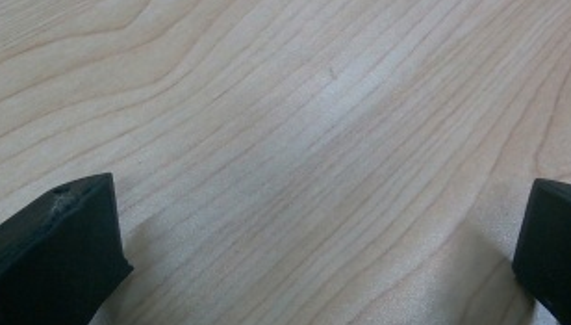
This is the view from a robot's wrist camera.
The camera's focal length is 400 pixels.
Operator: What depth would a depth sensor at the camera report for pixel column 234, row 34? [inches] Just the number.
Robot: 5.0
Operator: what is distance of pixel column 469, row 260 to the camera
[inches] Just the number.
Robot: 3.8
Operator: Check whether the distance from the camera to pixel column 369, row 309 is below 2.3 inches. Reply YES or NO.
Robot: NO
